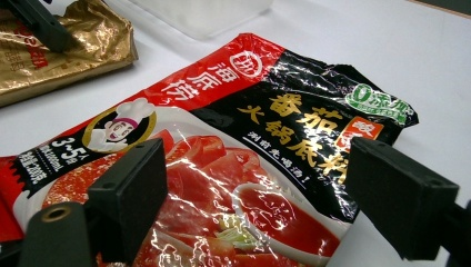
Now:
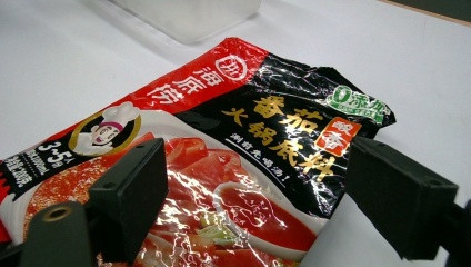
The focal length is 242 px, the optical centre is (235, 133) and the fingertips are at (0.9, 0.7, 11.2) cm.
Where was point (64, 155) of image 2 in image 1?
[78, 151]
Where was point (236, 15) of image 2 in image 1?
[248, 10]
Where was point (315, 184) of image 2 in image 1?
[336, 186]
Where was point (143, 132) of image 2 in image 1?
[159, 130]
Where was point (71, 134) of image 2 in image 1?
[85, 129]
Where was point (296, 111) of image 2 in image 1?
[314, 110]
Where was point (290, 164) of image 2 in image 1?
[309, 164]
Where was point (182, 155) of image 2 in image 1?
[200, 153]
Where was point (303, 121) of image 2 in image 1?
[322, 120]
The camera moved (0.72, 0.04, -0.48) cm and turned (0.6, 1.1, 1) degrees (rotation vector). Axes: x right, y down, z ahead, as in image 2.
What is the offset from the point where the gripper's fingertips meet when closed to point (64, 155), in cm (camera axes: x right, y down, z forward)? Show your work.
In image 1: (78, 151)
Lens distortion: small
Without the rotation = (78, 151) rotated by (-0.6, -1.1, -1) degrees = (72, 157)
Disparity in x = 72 - 64 = 8 px, too small to triangulate
Estimated depth ≈ 11.8 cm
Right of the camera = (x - centre x) · depth / focal length = (64 - 235) · 11.8 / 242 = -8.3 cm
Down from the camera = (y - centre y) · depth / focal length = (155 - 133) · 11.8 / 242 = 1.1 cm
Offset = (right, down, depth) - fingertips = (-8.3, 1.1, 11.8) - (0.9, 0.7, 11.2) = (-9.2, 0.4, 0.6) cm
Between the fingers? no
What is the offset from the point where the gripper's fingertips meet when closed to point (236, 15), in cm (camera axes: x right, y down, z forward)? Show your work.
In image 1: (248, 10)
Lens distortion: small
Without the rotation = (248, 10) rotated by (-0.6, -1.1, -1) degrees = (241, 13)
Disparity in x = 241 - 236 = 5 px, too small to triangulate
Estimated depth ≈ 27.8 cm
Right of the camera = (x - centre x) · depth / focal length = (236 - 235) · 27.8 / 242 = 0.1 cm
Down from the camera = (y - centre y) · depth / focal length = (15 - 133) · 27.8 / 242 = -13.6 cm
Offset = (right, down, depth) - fingertips = (0.1, -13.6, 27.8) - (0.9, 0.7, 11.2) = (-0.8, -14.3, 16.6) cm
Between the fingers? no
